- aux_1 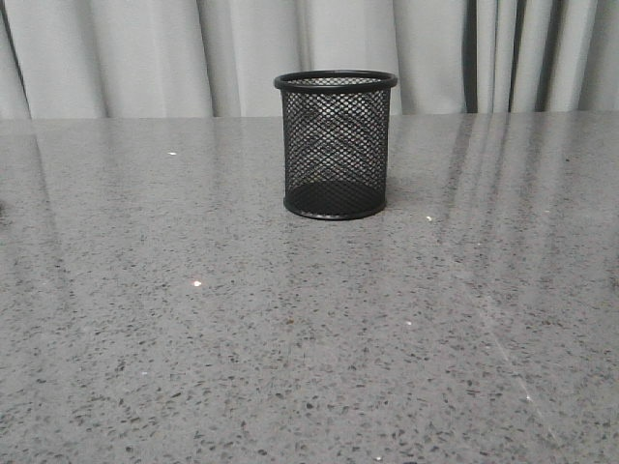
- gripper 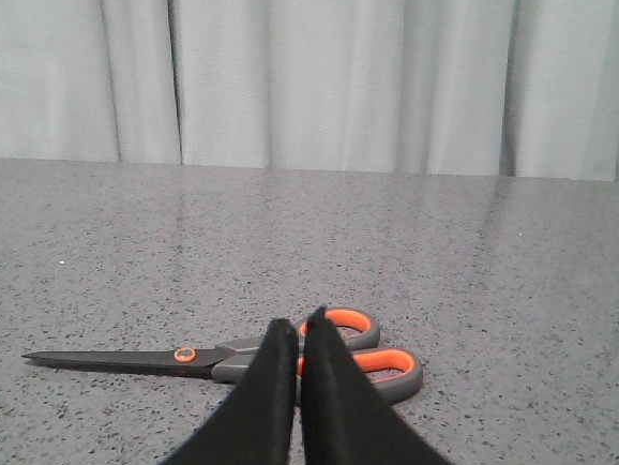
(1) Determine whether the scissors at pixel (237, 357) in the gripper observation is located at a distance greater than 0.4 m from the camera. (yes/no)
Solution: No
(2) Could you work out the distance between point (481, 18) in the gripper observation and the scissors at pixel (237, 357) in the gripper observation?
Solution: 0.50 m
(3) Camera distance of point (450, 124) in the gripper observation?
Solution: 0.64 m
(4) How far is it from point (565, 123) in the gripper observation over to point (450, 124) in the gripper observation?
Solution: 0.14 m
